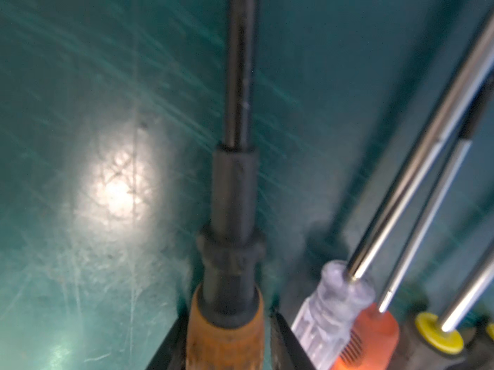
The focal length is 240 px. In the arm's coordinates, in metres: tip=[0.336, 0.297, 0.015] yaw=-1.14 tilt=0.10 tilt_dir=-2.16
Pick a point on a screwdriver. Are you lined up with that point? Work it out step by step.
Screwdriver: at (362, 361)
Where the gripper would land: (236, 342)
Offset right in the image ≈ 0.039 m
Offset up in the image ≈ 0.013 m (as if seen from straight overhead; perspective puts the point's pixel below the landing spot)
Image right, in the arm's axes = (cos(yaw), sin(yaw)) = (cos(-1.14), sin(-1.14)) = (0.418, -0.909)
Image up, in the arm's axes = (-sin(yaw), cos(yaw)) = (0.909, 0.418)
Move = offset right · image right + offset up · image up = 0.039 · (0.418, -0.909) + 0.013 · (0.909, 0.418) = (0.028, -0.030) m
New position = tip + move = (0.336, 0.297) + (0.028, -0.030) = (0.364, 0.267) m
Distance to move = √(0.028² + (-0.030)²) = 0.041 m
Lined up (within 0.02 m)? 0.041 ≥ 0.02, so no
